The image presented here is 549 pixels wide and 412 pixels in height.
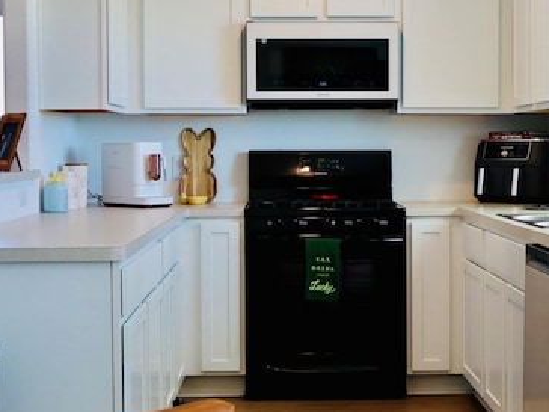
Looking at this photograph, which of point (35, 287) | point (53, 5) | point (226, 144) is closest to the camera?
point (35, 287)

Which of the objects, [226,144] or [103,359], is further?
[226,144]

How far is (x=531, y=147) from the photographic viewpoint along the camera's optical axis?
4.13 m

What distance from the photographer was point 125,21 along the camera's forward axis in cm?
421

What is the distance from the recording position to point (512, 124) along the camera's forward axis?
4.52m

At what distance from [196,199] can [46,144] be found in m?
0.81

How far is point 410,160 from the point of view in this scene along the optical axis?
4573 mm

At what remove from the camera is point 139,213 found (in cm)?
373

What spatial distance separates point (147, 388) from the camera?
9.71ft

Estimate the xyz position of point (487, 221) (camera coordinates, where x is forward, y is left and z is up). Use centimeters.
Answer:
(354, -88, -6)

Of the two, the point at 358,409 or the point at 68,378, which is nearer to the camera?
the point at 68,378

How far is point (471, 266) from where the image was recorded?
3888 millimetres

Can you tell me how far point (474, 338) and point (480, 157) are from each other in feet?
3.24

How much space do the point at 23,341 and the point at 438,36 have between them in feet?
8.53

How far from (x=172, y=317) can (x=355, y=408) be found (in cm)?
96

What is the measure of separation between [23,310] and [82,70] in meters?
1.70

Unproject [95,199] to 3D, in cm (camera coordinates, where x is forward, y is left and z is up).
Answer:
(441, 90, 3)

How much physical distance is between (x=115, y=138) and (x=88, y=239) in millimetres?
1979

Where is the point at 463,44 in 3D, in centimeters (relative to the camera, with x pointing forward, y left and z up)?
(420, -93, 79)

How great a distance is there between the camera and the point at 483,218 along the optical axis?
3613 mm

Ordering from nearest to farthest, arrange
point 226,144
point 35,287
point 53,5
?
point 35,287 → point 53,5 → point 226,144

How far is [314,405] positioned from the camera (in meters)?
4.01

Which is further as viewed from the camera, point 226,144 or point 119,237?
point 226,144
